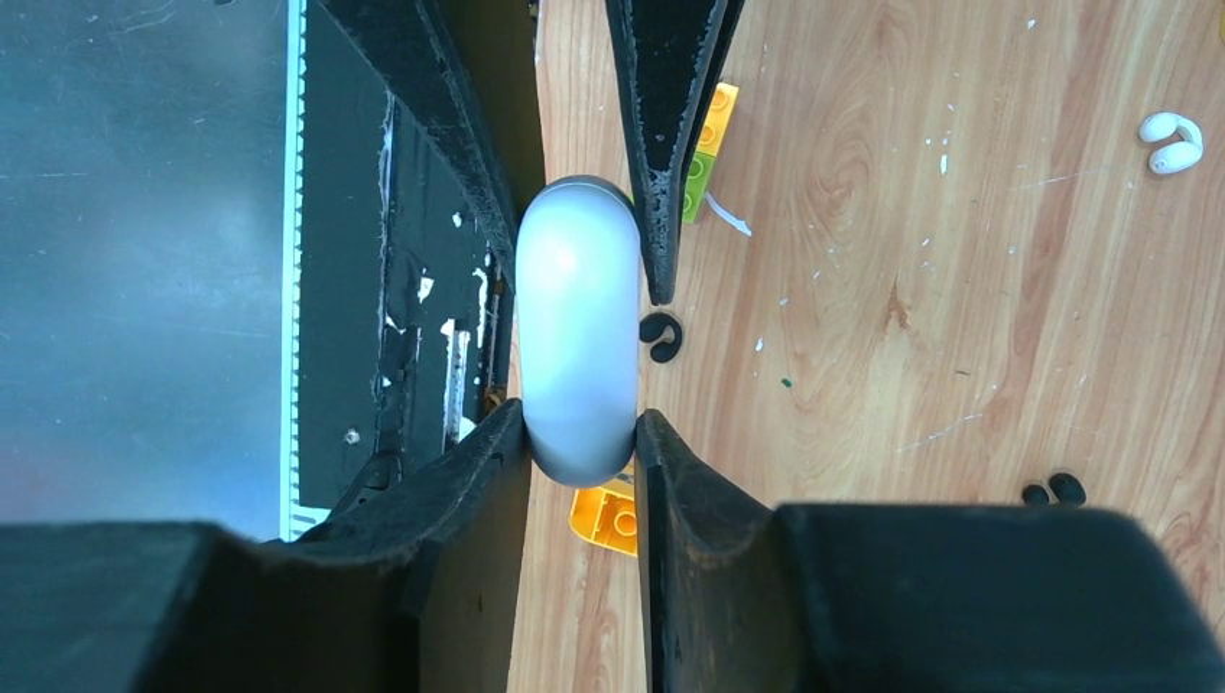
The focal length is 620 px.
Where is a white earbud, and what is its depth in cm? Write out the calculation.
Pixel: (1180, 155)
Opposite edges: (1163, 113), (1181, 169)
Size in pixels = √((1181 - 1163)² + (169 - 113)²) = 59 px
Real size ≈ 2.6 cm
Distance = focal length × real size / size in pixels = 620 × 2.6 / 59 = 27.3 cm
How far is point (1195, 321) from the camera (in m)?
0.294
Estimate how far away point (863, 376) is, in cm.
32.5
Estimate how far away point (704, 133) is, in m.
0.279
